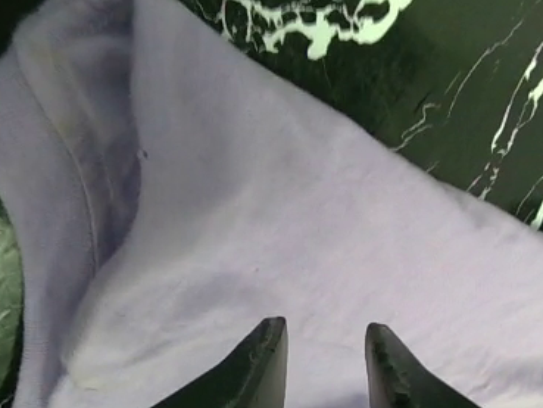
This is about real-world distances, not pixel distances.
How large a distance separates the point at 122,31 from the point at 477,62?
12.4 cm

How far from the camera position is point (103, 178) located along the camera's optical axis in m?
0.152

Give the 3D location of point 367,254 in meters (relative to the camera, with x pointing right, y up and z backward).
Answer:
(0.037, -0.019, -0.216)

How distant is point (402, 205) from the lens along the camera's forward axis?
0.690 feet

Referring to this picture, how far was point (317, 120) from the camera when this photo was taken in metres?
0.171

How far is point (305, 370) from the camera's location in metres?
0.231

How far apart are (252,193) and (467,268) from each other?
0.125 metres

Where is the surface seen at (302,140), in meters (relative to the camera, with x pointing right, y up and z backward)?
(0.009, 0.018, -0.171)

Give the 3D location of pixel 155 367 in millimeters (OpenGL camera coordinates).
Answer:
(-37, -52, -183)

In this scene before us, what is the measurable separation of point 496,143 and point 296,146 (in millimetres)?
100

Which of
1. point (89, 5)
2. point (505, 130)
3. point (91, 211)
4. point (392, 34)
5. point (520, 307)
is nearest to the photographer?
point (89, 5)

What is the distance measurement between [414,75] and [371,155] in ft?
0.098

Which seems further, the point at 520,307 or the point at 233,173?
the point at 520,307

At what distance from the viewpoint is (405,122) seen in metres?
0.198

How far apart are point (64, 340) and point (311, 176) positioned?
0.283 feet

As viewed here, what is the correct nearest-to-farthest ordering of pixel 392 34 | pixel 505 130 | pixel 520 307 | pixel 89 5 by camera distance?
pixel 89 5 → pixel 392 34 → pixel 505 130 → pixel 520 307

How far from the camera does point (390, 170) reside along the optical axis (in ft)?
0.653

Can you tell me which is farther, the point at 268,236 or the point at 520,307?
the point at 520,307

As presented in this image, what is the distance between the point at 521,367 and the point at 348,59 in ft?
0.780

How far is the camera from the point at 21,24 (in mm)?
132

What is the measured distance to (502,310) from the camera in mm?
280

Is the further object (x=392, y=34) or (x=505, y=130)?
(x=505, y=130)

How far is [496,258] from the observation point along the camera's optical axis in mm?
252
